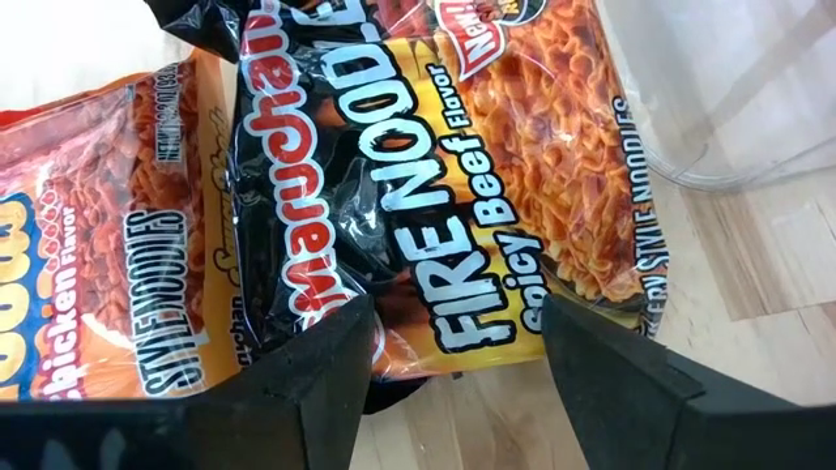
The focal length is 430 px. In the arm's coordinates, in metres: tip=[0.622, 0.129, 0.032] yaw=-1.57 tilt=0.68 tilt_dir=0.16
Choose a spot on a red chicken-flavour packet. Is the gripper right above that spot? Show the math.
Red chicken-flavour packet: at (92, 222)
Going straight down, the gripper lands at: (460, 312)
Offset right in the picture ~ -0.096 m
Offset up in the picture ~ 0.023 m
Picture right, in the arm's axes = (cos(yaw), sin(yaw)) = (cos(-1.57), sin(-1.57)) = (0.001, -1.000)
Picture up, in the arm's axes = (-sin(yaw), cos(yaw)) = (1.000, 0.001)
Move = offset right * picture right + offset up * picture up = -0.096 * (0.001, -1.000) + 0.023 * (1.000, 0.001) = (0.023, 0.096) m
New position = tip + move = (0.622, 0.129) + (0.023, 0.096) = (0.645, 0.225) m
Length of the move = sqrt(0.023**2 + 0.096**2) = 0.099 m
Lined up (within 0.02 m)? 0.099 >= 0.02, so no
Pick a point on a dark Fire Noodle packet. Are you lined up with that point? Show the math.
Dark Fire Noodle packet: at (393, 196)
Going straight down, the gripper lands at: (460, 312)
Offset right in the picture ~ -0.014 m
Offset up in the picture ~ 0.026 m
Picture right, in the arm's axes = (cos(yaw), sin(yaw)) = (cos(-1.57), sin(-1.57)) = (0.001, -1.000)
Picture up, in the arm's axes = (-sin(yaw), cos(yaw)) = (1.000, 0.001)
Move = offset right * picture right + offset up * picture up = -0.014 * (0.001, -1.000) + 0.026 * (1.000, 0.001) = (0.026, 0.014) m
New position = tip + move = (0.622, 0.129) + (0.026, 0.014) = (0.648, 0.143) m
Length of the move = sqrt(0.026**2 + 0.014**2) = 0.030 m
Lined up (within 0.02 m)? 0.030 >= 0.02, so no
